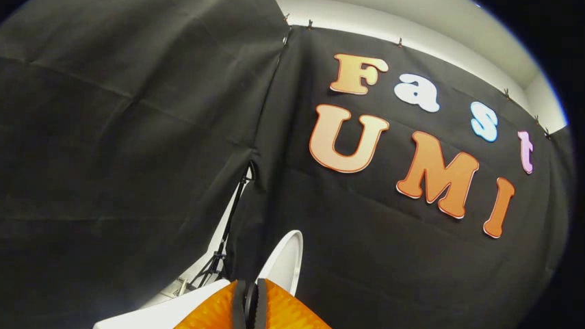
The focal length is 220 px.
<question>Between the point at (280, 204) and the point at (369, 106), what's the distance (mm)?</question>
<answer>About 798 mm.</answer>
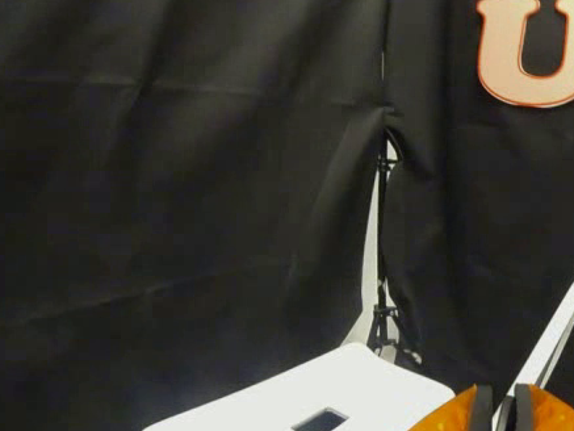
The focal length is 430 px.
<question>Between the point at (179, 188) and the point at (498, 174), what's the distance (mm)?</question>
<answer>About 818 mm.</answer>
